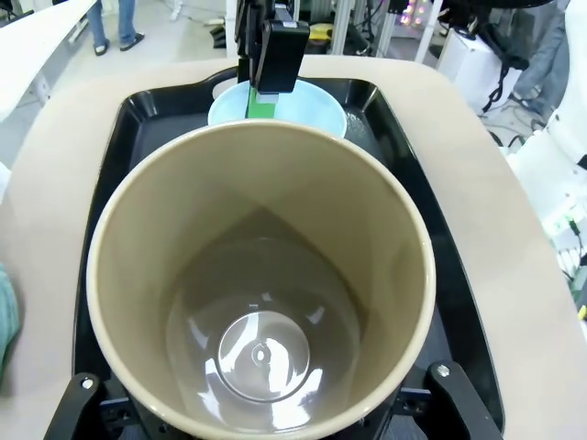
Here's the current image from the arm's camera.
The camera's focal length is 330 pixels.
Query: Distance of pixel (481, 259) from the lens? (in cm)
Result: about 27.2 centimetres
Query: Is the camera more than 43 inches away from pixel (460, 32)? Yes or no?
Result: yes
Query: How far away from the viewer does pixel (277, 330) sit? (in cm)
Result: about 15.9 centimetres
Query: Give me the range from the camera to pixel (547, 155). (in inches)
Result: about 15.8 inches
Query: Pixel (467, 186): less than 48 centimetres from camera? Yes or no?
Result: yes
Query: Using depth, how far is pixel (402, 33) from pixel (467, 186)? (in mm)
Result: about 2751 millimetres
